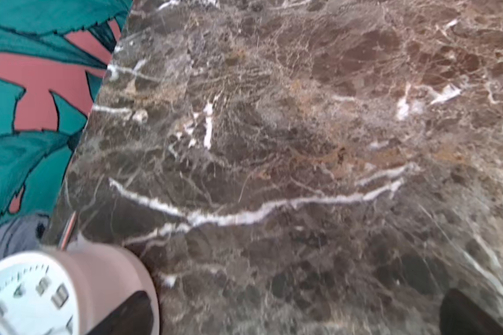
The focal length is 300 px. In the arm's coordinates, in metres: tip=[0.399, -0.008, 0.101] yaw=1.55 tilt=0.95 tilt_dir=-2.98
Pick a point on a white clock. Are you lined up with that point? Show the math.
White clock: at (40, 298)
Spot straight below the gripper: (331, 299)
Error right in the picture: about -0.161 m
Error up in the picture: about 0.001 m
Picture right, in the arm's axes = (cos(yaw), sin(yaw)) = (cos(1.55), sin(1.55)) = (0.021, 1.000)
Picture up, in the arm's axes = (-sin(yaw), cos(yaw)) = (-1.000, 0.021)
Move = error right * picture right + error up * picture up = -0.161 * (0.021, 1.000) + 0.001 * (-1.000, 0.021) = (-0.004, -0.161) m
Target = tip + move = (0.399, -0.008) + (-0.004, -0.161) = (0.395, -0.169) m
Distance to move = sqrt((-0.004)^2 + (-0.161)^2) = 0.161 m
Lined up (within 0.02 m)? 0.161 >= 0.02, so no
